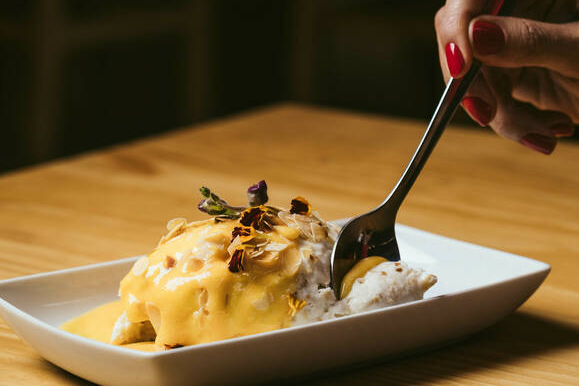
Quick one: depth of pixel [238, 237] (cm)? 62.4 cm
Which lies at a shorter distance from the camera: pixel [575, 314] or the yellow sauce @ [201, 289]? The yellow sauce @ [201, 289]
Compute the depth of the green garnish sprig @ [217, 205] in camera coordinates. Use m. 0.643 m
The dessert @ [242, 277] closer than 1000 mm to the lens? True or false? True
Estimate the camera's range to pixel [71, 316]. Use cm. 66.4 cm
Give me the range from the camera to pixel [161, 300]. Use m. 0.608 m
